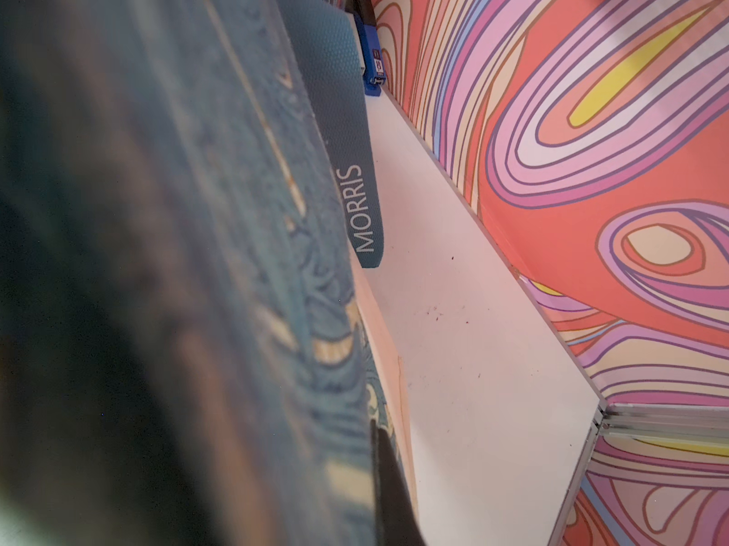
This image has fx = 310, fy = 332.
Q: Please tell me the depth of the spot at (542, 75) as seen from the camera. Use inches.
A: Around 16.3in.
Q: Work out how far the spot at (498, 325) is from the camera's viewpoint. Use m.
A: Around 0.487m.
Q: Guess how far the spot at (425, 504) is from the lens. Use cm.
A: Around 35.4cm.
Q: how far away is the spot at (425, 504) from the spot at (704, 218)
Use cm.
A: Around 46.4cm.
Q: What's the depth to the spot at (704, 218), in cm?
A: Around 36.6cm.
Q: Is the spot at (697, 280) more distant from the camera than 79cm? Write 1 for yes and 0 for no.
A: 0
